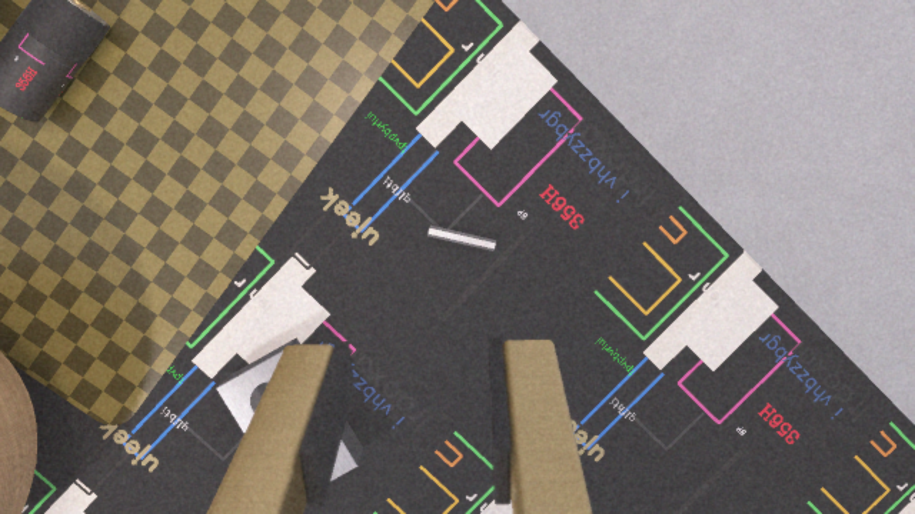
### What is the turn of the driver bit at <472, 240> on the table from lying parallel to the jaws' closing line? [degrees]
15 degrees

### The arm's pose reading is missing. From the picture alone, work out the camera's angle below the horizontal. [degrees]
84 degrees

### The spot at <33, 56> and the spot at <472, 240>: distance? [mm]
231 millimeters

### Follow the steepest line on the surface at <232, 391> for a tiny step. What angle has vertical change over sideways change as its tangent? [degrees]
1 degree

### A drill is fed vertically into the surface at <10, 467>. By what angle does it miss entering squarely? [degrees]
85 degrees

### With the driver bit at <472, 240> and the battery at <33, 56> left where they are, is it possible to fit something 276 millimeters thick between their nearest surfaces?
no

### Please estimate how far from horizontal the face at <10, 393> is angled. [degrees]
74 degrees

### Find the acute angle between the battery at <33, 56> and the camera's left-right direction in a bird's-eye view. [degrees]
51 degrees

